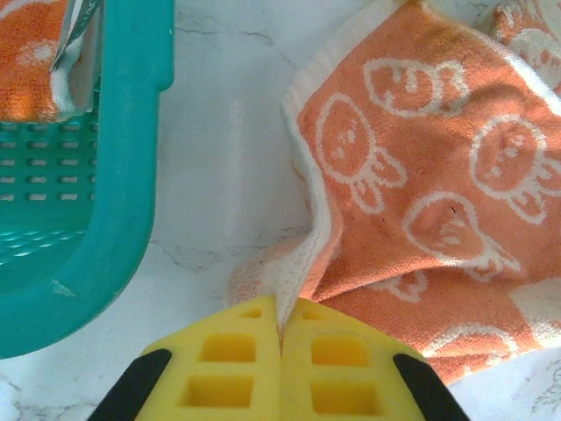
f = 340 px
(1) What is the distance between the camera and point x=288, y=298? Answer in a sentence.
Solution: I'd estimate 86mm.
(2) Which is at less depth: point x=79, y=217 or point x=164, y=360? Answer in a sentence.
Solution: The nearer one is point x=164, y=360.
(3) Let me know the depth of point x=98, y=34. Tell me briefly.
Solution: Depth: 154mm.
